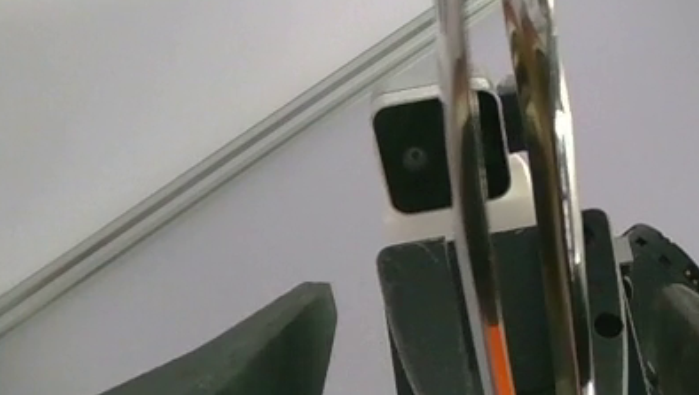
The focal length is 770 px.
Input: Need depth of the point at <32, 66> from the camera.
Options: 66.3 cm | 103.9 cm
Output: 66.3 cm
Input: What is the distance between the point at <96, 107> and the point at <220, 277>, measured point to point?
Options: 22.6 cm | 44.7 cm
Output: 22.6 cm
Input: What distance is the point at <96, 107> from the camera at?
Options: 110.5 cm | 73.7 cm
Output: 73.7 cm
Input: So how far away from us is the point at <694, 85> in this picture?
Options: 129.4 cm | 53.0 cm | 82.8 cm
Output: 82.8 cm
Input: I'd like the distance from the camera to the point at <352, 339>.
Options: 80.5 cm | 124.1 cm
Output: 80.5 cm
